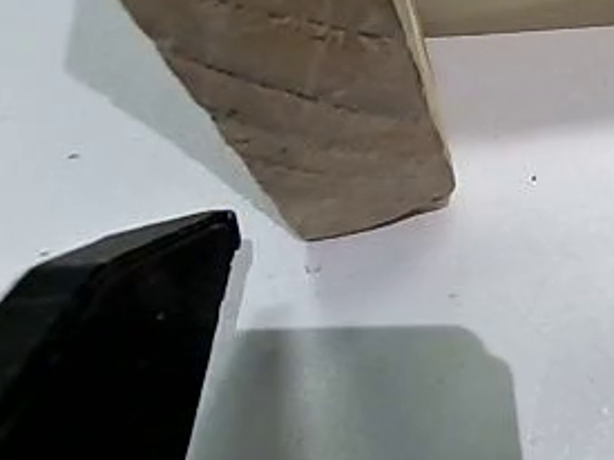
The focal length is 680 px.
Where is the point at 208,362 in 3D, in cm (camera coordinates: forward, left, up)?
(10.8, 1.4, -2.0)

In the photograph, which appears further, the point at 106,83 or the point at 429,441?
the point at 106,83

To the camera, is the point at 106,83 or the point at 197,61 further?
the point at 106,83

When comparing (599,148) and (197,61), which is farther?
(599,148)

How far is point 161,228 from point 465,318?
45 millimetres

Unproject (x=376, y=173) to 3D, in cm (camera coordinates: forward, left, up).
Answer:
(9.9, -1.0, 0.8)

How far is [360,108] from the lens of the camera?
8.5cm

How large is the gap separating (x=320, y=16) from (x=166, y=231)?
37mm

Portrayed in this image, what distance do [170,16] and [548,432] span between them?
7.0cm

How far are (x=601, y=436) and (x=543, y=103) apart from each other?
0.195 ft

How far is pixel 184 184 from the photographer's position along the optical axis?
0.416ft

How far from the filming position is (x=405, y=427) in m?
0.094

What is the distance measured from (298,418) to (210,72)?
0.050 meters

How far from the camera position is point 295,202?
10.8cm

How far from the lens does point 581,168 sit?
10.9cm

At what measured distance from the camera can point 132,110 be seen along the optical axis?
139 mm

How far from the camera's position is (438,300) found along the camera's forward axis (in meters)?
0.103

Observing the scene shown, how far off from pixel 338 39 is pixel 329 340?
0.048 m

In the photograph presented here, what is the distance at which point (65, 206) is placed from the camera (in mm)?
130

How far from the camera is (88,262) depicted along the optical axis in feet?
0.259

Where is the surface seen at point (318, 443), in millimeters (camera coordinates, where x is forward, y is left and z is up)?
(97, -2, -29)
